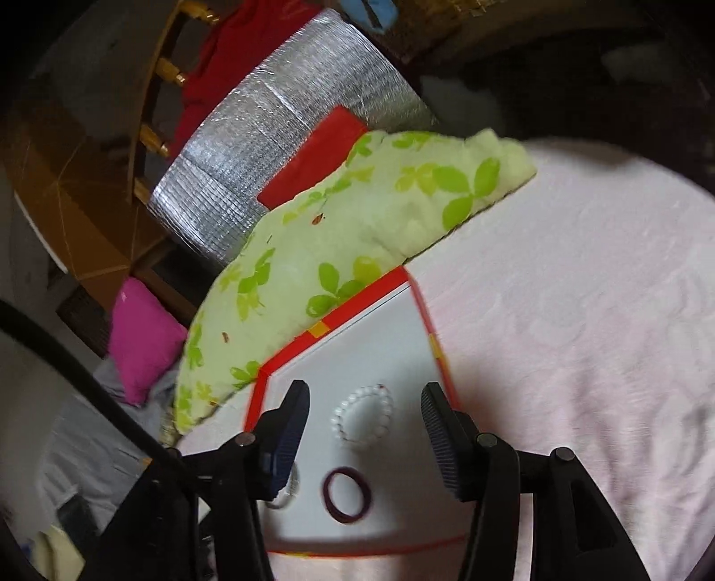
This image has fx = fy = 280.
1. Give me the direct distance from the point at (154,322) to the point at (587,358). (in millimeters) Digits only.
1010
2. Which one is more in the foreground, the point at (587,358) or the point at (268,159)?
point at (587,358)
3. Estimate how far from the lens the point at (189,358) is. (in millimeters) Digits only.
505
